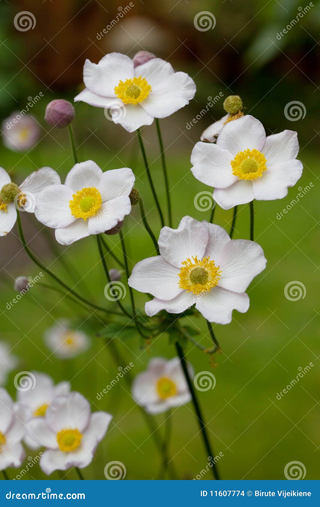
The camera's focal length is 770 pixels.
What depth does the camera see the white flower petal at [240, 264] at?
About 346 mm.
Are the camera and the thin curved stem at [198, 411] separated by more than 200 mm?
Yes.
What's the depth to the pink flower bud at [59, 113]?
About 390 mm.
What's the distance from my viewpoint to the yellow stamen ring at [198, 275]?
About 352 mm.
